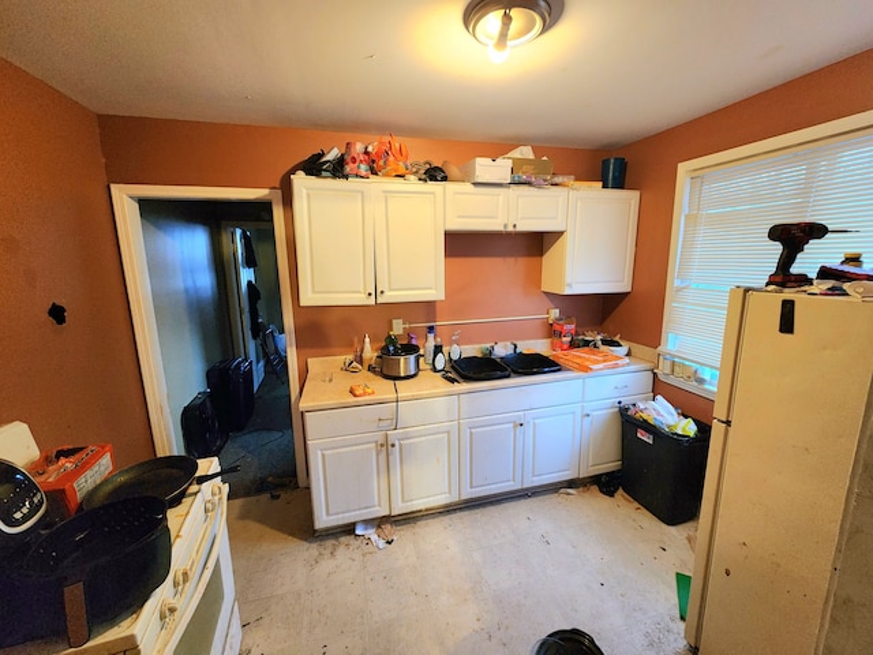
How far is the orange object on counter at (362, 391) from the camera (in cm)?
203.5
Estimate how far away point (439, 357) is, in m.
2.40
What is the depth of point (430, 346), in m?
2.44
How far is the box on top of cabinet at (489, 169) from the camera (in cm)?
220.1
